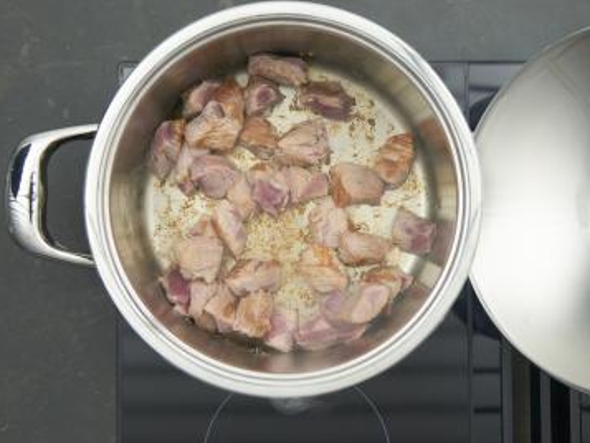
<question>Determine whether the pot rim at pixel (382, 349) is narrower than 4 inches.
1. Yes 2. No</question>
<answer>2</answer>
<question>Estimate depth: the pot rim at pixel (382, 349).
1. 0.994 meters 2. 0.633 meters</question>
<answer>2</answer>
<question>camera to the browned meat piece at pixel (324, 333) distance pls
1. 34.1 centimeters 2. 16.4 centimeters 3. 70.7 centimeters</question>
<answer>3</answer>
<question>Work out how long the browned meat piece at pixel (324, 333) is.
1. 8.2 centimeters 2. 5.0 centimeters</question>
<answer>2</answer>
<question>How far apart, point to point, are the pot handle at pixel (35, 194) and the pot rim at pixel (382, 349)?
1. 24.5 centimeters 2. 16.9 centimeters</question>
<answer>1</answer>
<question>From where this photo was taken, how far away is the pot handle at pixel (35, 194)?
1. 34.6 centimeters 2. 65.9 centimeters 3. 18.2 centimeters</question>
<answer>2</answer>
